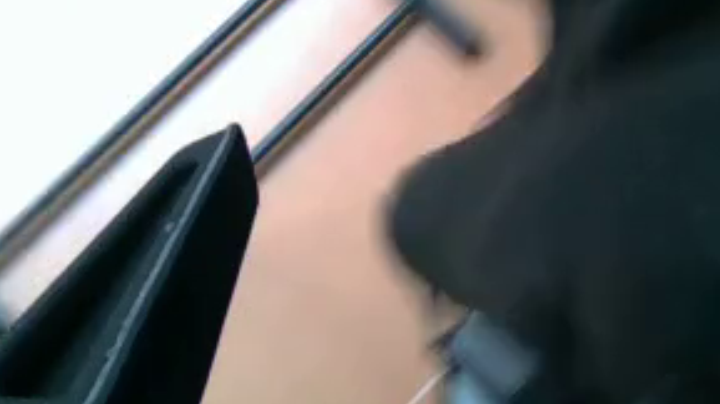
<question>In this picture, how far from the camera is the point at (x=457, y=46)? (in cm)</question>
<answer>123.9 cm</answer>
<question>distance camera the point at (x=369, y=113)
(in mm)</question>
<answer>1231 mm</answer>
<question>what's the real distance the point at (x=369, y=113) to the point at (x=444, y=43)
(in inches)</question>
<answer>6.3 in</answer>
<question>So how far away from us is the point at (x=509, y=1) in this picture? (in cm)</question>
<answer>124.2 cm</answer>
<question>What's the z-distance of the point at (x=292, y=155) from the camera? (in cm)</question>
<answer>122.6 cm</answer>
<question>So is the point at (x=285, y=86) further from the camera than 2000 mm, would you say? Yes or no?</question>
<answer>no</answer>
